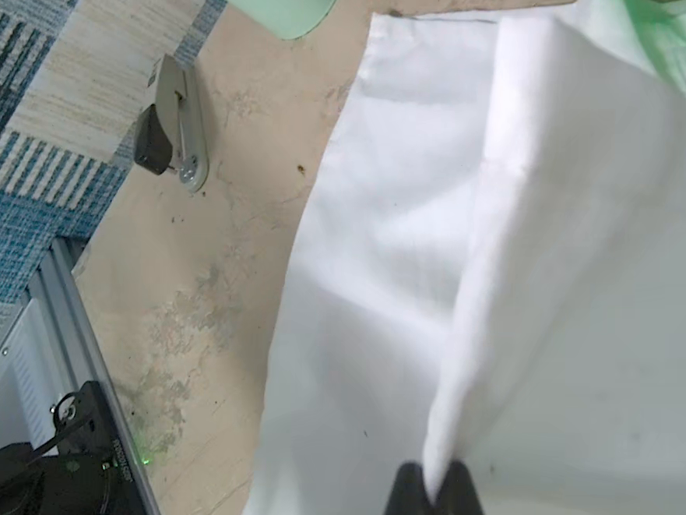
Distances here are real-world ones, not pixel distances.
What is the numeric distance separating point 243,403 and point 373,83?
0.264 m

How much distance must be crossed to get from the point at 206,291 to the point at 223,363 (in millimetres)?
69

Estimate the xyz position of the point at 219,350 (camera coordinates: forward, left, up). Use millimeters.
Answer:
(491, 101, -72)

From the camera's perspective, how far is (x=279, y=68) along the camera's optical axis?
0.511 metres

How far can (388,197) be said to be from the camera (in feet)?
1.285

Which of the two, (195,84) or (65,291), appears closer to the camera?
(195,84)

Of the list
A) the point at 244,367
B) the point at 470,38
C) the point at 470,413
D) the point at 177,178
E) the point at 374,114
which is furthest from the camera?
the point at 177,178

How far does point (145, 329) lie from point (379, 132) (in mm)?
314

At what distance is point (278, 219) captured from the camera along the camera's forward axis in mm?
471

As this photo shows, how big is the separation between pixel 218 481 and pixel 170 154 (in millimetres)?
277

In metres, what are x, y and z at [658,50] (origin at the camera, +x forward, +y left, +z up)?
(0.265, -0.181, 0.110)

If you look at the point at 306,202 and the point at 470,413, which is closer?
the point at 470,413

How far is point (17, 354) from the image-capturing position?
72.4 centimetres

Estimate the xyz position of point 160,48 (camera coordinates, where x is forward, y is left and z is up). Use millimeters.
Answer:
(655, 212, 236)

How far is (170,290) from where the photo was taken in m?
0.558

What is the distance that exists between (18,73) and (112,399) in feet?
1.089

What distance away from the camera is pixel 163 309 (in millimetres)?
559

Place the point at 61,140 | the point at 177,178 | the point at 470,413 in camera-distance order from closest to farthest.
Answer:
the point at 470,413, the point at 177,178, the point at 61,140

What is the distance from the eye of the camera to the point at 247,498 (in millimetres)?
432

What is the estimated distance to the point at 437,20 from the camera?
0.389 meters

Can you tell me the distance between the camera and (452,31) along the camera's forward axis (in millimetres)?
378

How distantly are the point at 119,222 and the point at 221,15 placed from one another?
246 mm

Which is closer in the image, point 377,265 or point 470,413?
point 470,413
